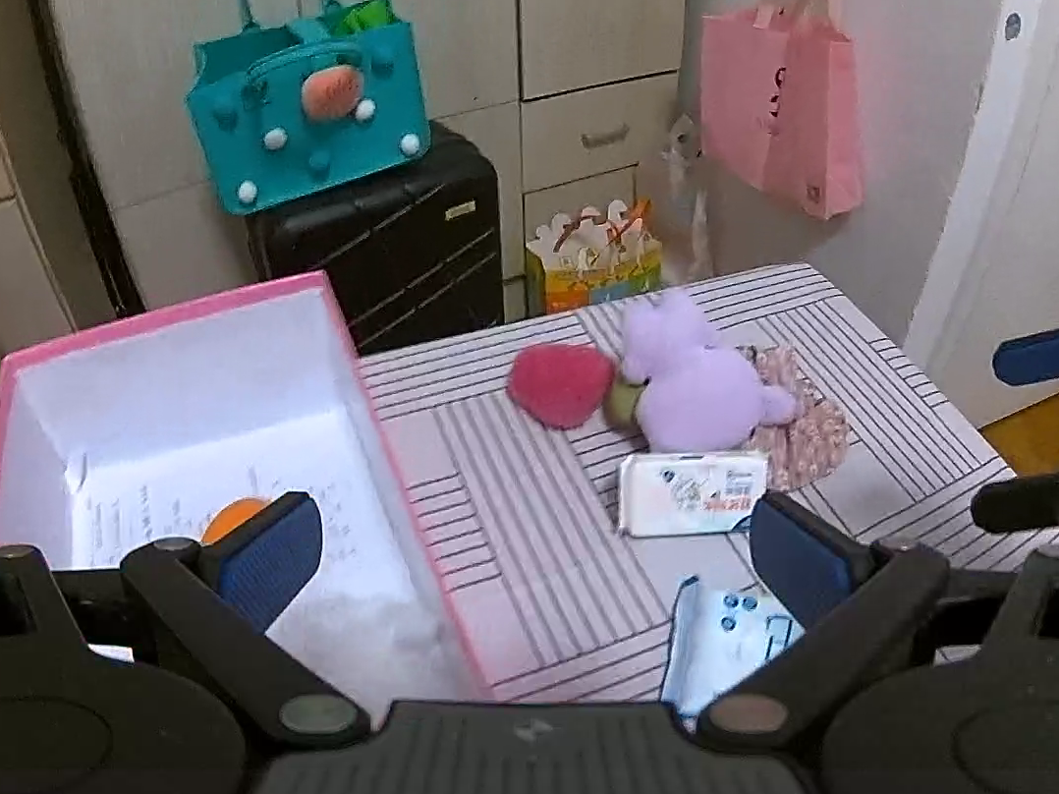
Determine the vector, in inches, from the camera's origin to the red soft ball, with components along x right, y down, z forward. 0.8, 1.3, 17.7
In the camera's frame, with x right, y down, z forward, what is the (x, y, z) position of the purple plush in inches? 3.6, 1.2, 16.2
